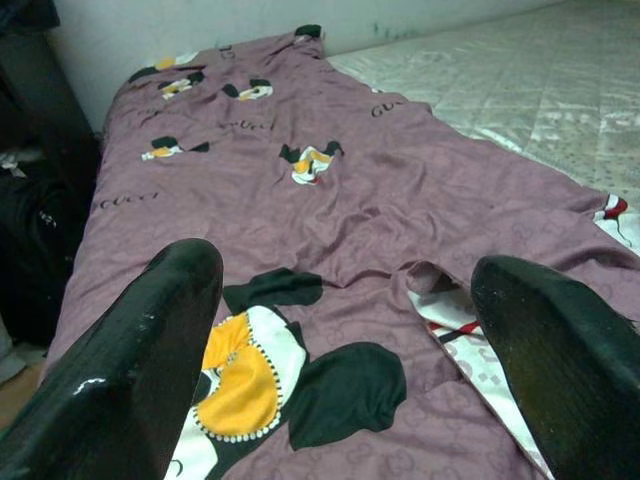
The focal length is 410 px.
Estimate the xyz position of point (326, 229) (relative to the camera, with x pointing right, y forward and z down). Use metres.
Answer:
(0.008, 0.497, -0.011)

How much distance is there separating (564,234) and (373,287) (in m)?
0.180

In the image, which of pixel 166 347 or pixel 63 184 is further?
pixel 63 184

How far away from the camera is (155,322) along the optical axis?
0.216ft

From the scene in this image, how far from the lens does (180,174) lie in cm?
71.5

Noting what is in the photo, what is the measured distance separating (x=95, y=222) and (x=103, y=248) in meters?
0.097

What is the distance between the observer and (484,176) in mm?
523

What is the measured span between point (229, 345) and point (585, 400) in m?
0.345

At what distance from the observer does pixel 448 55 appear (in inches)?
45.88

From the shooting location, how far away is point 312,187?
1.993ft

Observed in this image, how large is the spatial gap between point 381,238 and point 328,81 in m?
0.684

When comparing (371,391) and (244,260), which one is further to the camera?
(244,260)

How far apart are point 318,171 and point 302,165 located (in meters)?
0.050

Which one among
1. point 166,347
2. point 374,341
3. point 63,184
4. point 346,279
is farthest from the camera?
point 63,184

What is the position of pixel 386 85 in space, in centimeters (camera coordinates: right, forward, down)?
(16.6, 100.7, -38.1)

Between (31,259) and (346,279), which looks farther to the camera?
(31,259)

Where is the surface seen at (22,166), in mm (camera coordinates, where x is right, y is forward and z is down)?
(-695, 951, -169)

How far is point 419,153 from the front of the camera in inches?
23.37

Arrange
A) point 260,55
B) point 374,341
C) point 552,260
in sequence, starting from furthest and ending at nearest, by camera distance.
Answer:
point 260,55, point 374,341, point 552,260

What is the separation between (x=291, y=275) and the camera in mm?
440

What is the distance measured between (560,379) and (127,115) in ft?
3.636

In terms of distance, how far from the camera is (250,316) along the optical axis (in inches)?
15.35

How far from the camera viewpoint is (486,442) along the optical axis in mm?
248
